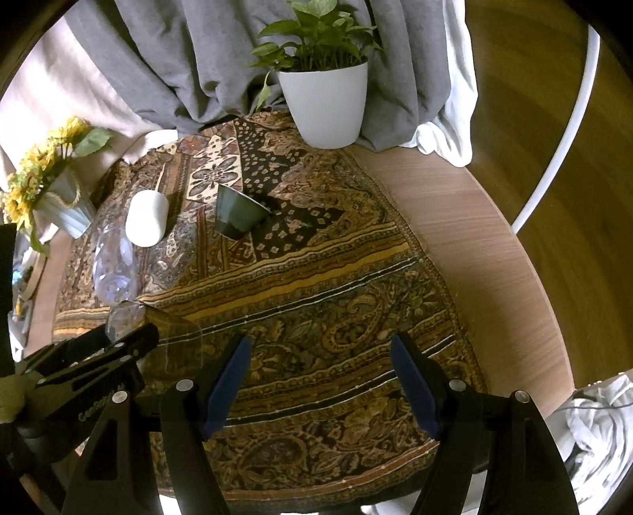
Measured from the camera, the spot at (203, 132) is 434 millimeters away.
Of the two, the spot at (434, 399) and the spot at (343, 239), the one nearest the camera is the spot at (434, 399).
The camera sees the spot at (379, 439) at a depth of 173 millimeters.
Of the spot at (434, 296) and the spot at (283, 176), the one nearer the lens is the spot at (434, 296).
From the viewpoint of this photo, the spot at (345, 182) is 333 millimeters away.
